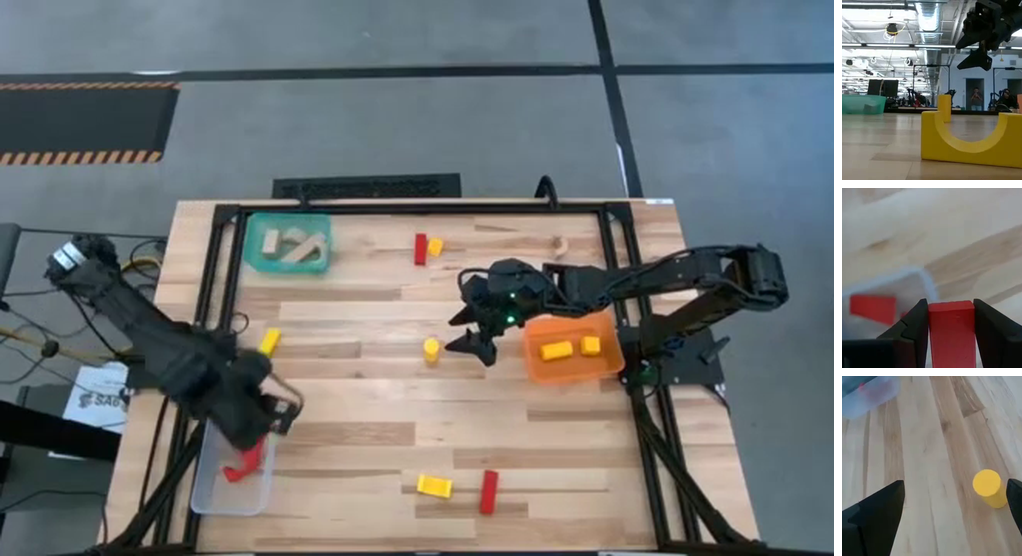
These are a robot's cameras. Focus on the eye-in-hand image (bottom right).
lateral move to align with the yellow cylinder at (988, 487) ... 40 millimetres right
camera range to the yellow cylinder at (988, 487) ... 186 millimetres
